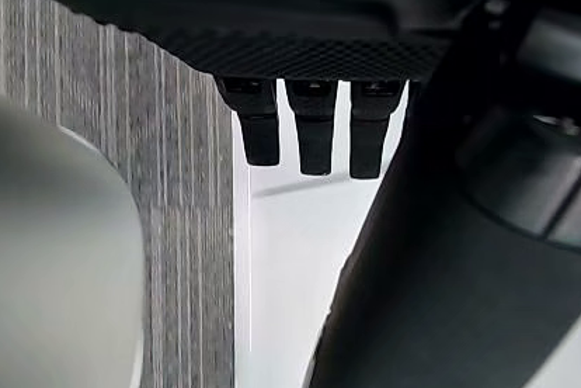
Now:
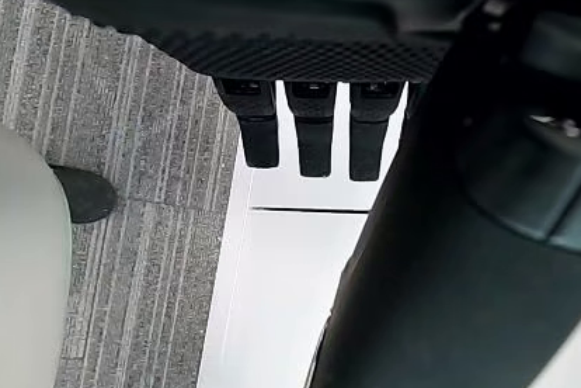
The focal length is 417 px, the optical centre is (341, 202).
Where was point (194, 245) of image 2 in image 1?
[206, 243]
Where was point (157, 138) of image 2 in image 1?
[150, 142]
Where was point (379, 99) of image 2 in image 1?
on the gripper
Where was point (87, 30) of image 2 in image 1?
[59, 45]
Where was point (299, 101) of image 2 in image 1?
on the gripper
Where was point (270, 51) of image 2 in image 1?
on the gripper
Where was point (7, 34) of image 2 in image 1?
out of view
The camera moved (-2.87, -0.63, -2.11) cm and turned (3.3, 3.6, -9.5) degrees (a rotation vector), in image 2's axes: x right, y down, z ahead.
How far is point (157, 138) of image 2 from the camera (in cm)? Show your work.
Match in image 1: (150, 142)
Lens distortion: small
Corrected for the turn = (150, 142) rotated by (-3.3, -3.6, 9.5) degrees = (130, 131)
Parallax in x = 130 - 157 = -27 px
Pixels from centre = 130 - 341 = -211 px
Depth = (focal length * move right - pixels from centre * move ahead) / parallax = (417 * (-2.87) - (-211) * (-2.11)) / (-27) = (-1196.79 - 445.21) / (-27) = -1642 / (-27) = 60.8 cm
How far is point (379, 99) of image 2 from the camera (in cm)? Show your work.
Match in image 1: it moves with the camera, so can't triangulate
Depth: about 12.5 cm
